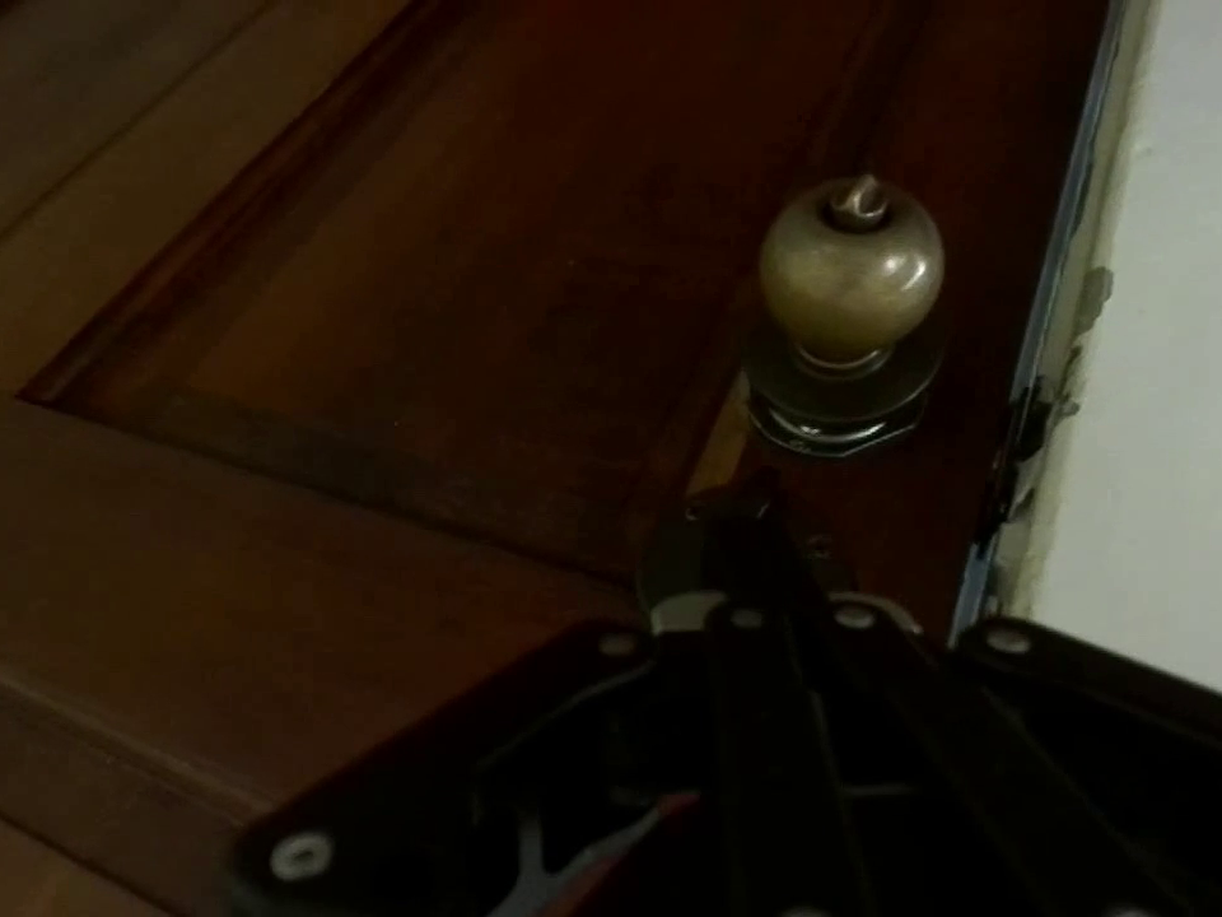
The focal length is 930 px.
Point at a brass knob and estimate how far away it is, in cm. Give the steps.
Position in the image: (852, 256)
Opposite edges: (775, 320), (927, 213)
Size in pixels = √((927 - 775)² + (320 - 213)²) = 186 px
True size ≈ 5.1 cm
Depth = focal length · true size / size in pixels = 930 · 5.1 / 186 = 25.5 cm
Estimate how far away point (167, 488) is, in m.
0.346
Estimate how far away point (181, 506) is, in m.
0.339
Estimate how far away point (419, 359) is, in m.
0.393
